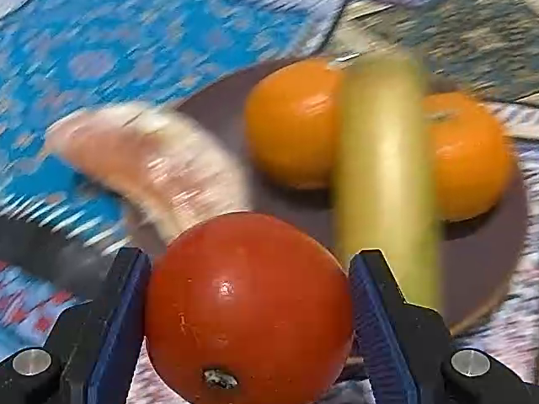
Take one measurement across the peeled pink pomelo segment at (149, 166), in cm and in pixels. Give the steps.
Physical span: about 5.0 cm
Edges: (125, 198), (188, 117)
Span in pixels = sqrt((188 - 125)^2 + (198 - 117)^2) = 103 px
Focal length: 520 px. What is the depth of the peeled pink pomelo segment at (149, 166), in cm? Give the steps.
Depth = focal length * physical span / span in pixels = 520 * 5.0 / 103 = 25.2 cm
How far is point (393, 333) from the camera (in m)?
0.09
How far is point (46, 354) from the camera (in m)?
0.08
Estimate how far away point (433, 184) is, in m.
0.18
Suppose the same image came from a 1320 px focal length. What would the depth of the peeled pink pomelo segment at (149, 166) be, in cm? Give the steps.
Depth = focal length * physical span / span in pixels = 1320 * 5.0 / 103 = 64.1 cm
